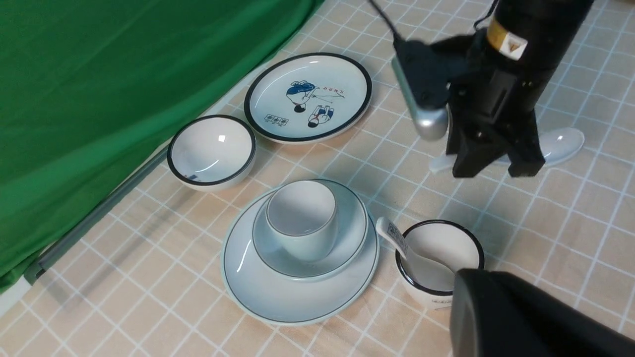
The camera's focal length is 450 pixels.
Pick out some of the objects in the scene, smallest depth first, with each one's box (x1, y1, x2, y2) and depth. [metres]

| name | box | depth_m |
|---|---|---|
| white cup | [395, 220, 485, 310] | 0.442 |
| white cup | [265, 180, 337, 261] | 0.460 |
| white spoon | [376, 217, 455, 291] | 0.463 |
| light blue plate | [221, 191, 380, 326] | 0.483 |

